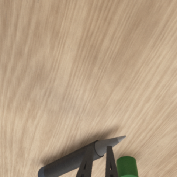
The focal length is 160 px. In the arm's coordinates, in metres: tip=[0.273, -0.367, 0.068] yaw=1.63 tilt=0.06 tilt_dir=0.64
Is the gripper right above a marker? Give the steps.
Marker: pixel (77, 158)
Going straight down, the gripper lands at: (101, 124)
Error right in the picture ≈ -0.025 m
Error up in the picture ≈ -0.035 m
Picture right, in the arm's axes = (cos(yaw), sin(yaw)) = (cos(1.63), sin(1.63)) = (-0.059, 0.998)
Picture up, in the arm's axes = (-sin(yaw), cos(yaw)) = (-0.998, -0.059)
Move = error right × picture right + error up × picture up = -0.025 × (-0.059, 0.998) + (-0.035) × (-0.998, -0.059) = (0.036, -0.023) m
New position = tip + move = (0.273, -0.367) + (0.036, -0.023) = (0.309, -0.390) m
Distance to move = √(0.036² + (-0.023)²) = 0.043 m
Lined up (within 0.02 m)? 0.043 ≥ 0.02, so no
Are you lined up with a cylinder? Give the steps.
Cylinder: pixel (127, 167)
Going straight down, the gripper lands at: (101, 124)
Error right in the picture ≈ 0.027 m
Error up in the picture ≈ -0.055 m
Picture right, in the arm's axes = (cos(yaw), sin(yaw)) = (cos(1.63), sin(1.63)) = (-0.059, 0.998)
Picture up, in the arm's axes = (-sin(yaw), cos(yaw)) = (-0.998, -0.059)
Move = error right × picture right + error up × picture up = 0.027 × (-0.059, 0.998) + (-0.055) × (-0.998, -0.059) = (0.053, 0.030) m
New position = tip + move = (0.273, -0.367) + (0.053, 0.030) = (0.326, -0.337) m
Distance to move = √(0.053² + 0.030²) = 0.061 m
Lined up (within 0.02 m)? 0.061 ≥ 0.02, so no
